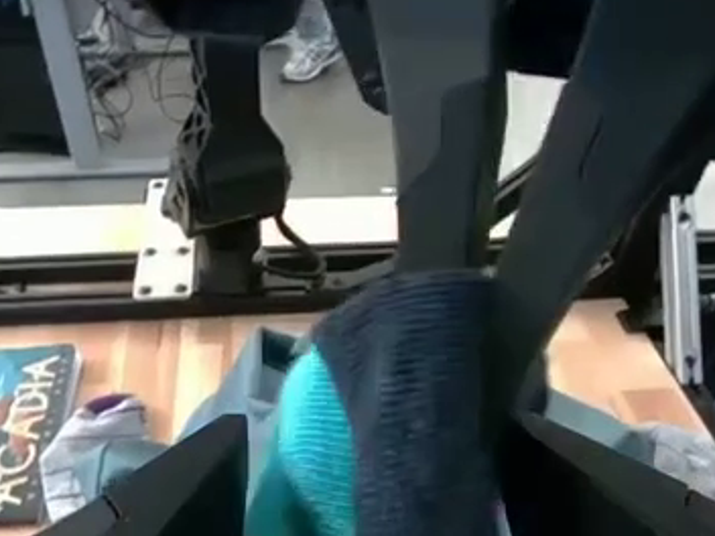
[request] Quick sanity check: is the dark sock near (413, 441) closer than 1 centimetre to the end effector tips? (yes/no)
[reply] no
